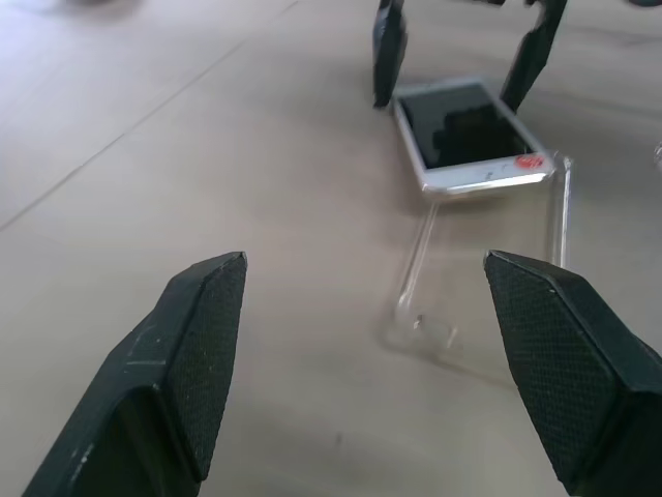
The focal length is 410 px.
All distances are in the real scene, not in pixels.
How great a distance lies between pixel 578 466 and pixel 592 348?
0.020 meters

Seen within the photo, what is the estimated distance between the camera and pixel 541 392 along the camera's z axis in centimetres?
7.5

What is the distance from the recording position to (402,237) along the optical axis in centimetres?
17.8

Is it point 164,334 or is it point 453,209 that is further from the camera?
point 453,209

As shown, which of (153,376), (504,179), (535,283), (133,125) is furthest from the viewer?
(133,125)

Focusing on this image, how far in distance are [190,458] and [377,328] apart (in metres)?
0.090

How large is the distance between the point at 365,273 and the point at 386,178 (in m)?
0.061

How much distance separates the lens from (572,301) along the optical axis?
69 millimetres

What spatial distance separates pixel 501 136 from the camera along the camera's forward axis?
0.207m

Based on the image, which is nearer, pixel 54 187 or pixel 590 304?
pixel 590 304

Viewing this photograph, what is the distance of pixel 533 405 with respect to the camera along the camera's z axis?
78 millimetres

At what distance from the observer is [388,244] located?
176 mm

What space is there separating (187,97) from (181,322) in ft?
0.816

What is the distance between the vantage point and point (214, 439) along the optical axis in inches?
2.96

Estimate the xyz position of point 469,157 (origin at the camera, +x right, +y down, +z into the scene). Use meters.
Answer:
(0.067, -0.045, 0.199)

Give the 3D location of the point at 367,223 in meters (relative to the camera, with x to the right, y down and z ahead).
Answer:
(0.016, -0.012, 0.184)

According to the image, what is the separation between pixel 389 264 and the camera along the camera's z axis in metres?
0.168

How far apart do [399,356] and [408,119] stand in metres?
0.145

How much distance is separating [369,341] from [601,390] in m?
0.088

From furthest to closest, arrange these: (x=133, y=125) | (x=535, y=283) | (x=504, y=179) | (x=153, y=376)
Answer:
1. (x=133, y=125)
2. (x=504, y=179)
3. (x=535, y=283)
4. (x=153, y=376)

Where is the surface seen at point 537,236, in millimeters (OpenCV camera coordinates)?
(89, -6, 176)

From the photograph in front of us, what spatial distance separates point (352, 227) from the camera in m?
0.182
